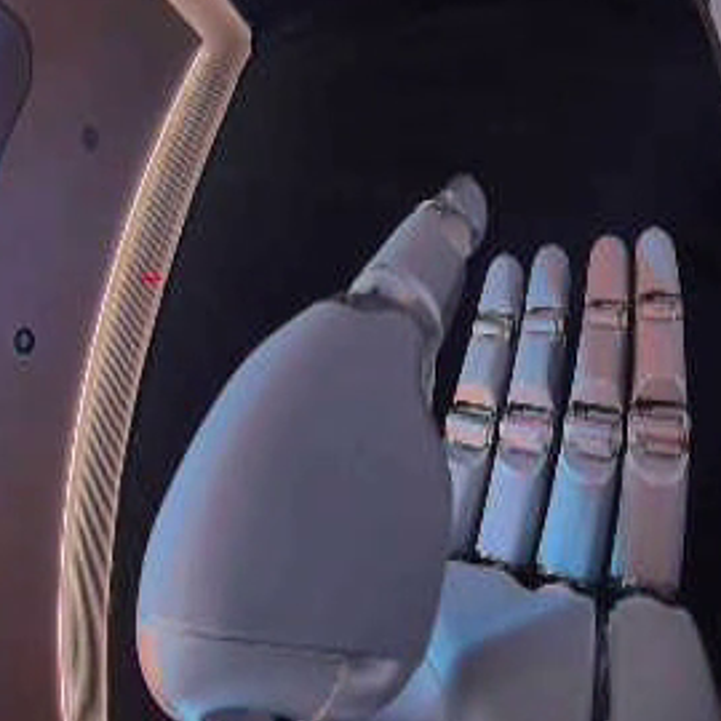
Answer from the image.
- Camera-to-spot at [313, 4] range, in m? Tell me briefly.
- Approximately 1.47 meters.
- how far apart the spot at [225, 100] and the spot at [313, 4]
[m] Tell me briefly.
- About 0.60 meters, straight-line.
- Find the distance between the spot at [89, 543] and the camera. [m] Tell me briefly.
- Approximately 1.16 meters.
